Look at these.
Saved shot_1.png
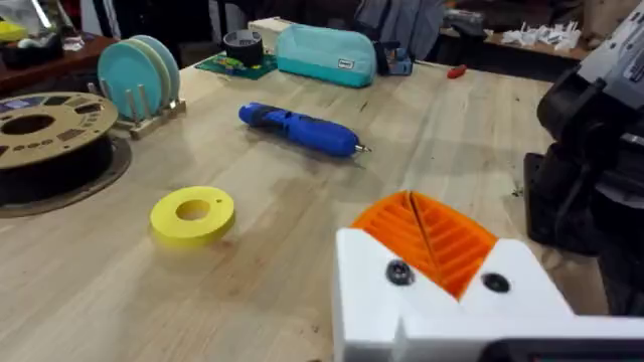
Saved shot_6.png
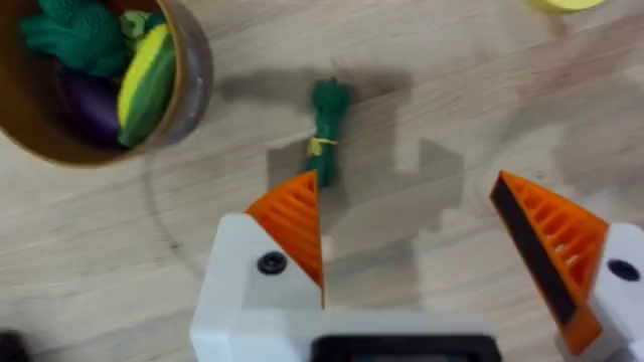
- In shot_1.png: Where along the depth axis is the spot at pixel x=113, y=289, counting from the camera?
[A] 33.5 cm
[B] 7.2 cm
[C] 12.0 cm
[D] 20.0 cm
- A
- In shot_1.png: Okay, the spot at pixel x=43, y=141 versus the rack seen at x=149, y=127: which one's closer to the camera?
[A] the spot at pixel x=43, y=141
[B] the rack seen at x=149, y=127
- A
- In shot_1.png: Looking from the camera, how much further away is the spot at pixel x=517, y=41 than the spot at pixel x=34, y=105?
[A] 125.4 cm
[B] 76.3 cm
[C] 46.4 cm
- A
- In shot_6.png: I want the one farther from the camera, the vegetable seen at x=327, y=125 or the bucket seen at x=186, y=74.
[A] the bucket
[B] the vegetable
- B
